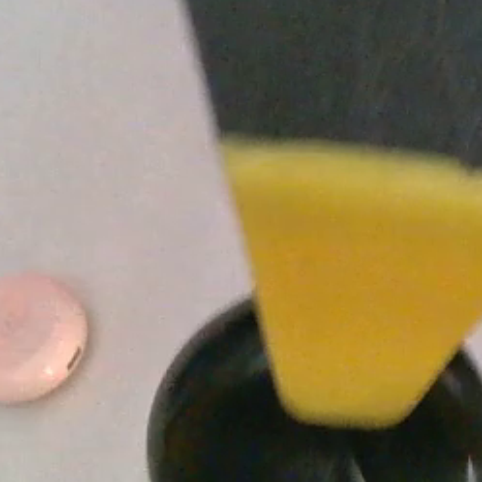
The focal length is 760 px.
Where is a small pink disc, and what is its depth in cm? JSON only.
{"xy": [20, 337], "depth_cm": 27.3}
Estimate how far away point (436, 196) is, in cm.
7.4
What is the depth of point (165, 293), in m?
0.302
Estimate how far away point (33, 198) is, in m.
0.329
